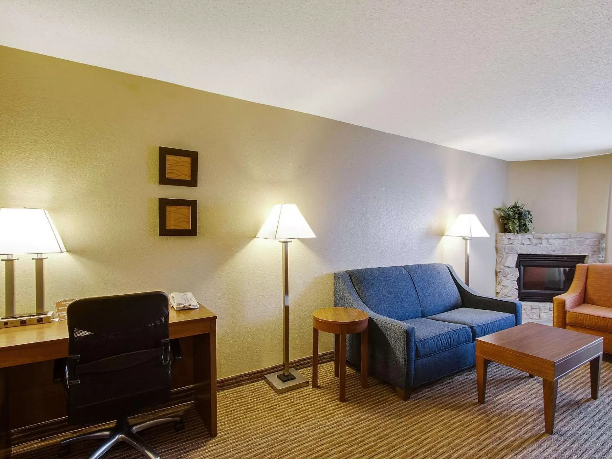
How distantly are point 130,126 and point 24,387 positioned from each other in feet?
5.88

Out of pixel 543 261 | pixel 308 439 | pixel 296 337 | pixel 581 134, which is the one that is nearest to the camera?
pixel 308 439

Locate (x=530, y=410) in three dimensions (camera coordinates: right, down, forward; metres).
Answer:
(1.60, 1.29, 2.37)

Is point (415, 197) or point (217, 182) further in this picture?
point (415, 197)

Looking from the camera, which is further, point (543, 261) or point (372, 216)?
point (543, 261)

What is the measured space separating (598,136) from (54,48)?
5.13 m

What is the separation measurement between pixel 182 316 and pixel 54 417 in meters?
1.06

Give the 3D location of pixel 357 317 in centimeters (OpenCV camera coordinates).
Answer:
(41, 69, 262)

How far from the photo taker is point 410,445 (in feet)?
6.61

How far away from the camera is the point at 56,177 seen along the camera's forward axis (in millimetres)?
2157

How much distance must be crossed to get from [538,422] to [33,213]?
11.1 feet

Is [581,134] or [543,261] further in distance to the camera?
[543,261]

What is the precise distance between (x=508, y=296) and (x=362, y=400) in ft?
11.3

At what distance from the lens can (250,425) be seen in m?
2.24

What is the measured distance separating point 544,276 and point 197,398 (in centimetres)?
490

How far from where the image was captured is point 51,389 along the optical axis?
216 centimetres

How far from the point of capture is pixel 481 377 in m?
2.46

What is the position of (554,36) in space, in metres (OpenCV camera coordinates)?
(1.39, -1.09, 1.87)

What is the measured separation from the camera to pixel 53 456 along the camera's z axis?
6.36ft

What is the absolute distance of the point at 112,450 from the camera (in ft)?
6.54

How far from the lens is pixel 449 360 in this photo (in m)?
2.74

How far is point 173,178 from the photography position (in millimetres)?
2497

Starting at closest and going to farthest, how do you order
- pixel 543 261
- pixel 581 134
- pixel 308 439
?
pixel 308 439
pixel 581 134
pixel 543 261
